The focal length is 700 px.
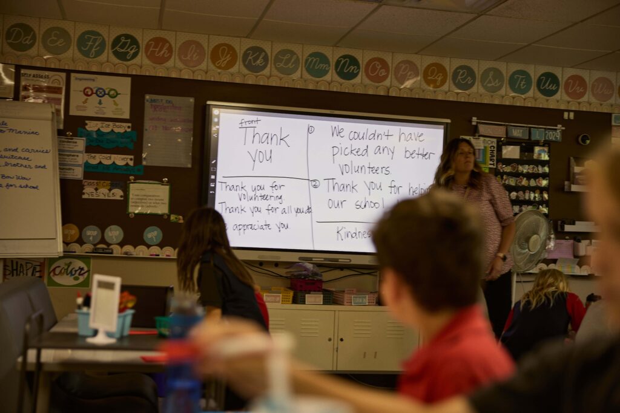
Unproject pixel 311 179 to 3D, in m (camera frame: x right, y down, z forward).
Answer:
(0.01, -0.21, 5.48)

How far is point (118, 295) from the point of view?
8.79 feet

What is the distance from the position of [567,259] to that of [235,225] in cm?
284

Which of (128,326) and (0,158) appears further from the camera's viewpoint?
(0,158)

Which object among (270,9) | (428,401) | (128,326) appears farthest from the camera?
(270,9)

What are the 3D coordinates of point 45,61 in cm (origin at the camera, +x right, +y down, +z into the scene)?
(-194, -106, 513)

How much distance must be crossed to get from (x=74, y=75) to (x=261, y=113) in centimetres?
141

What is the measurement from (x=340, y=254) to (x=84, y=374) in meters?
2.51

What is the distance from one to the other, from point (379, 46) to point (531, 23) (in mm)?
1226

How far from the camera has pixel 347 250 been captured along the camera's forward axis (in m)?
5.51

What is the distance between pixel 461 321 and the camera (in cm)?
117

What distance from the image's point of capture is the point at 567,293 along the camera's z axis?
4023 mm

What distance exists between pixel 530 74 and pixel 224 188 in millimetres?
2812

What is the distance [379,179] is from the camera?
5605 millimetres

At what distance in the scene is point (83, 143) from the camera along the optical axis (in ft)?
17.0

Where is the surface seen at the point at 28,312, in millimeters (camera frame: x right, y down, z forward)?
(-1360, 511, 3367)

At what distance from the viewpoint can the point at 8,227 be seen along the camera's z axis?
4836 mm

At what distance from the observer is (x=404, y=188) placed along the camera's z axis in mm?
5648

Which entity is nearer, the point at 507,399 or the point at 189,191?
the point at 507,399

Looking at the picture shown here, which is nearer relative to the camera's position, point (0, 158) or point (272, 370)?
point (272, 370)

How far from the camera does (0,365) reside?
283 centimetres

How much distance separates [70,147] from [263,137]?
1432 millimetres

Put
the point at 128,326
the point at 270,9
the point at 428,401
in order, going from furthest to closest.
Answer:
the point at 270,9
the point at 128,326
the point at 428,401
